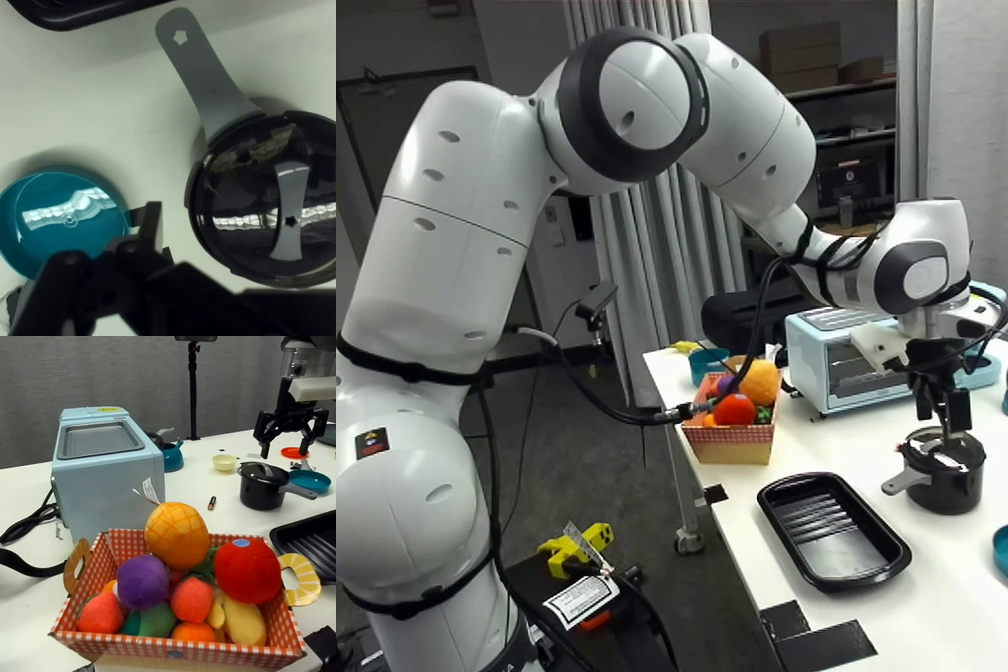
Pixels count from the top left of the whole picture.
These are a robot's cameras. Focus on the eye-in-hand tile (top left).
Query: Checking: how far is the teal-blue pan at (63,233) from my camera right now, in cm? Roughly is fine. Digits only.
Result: 32
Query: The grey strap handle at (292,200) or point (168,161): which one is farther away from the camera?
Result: point (168,161)
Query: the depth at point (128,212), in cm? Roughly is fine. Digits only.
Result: 30
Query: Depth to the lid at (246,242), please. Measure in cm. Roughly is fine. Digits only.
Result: 20
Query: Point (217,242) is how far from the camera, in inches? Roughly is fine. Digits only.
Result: 8
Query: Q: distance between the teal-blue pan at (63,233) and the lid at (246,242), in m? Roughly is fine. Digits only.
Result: 0.19
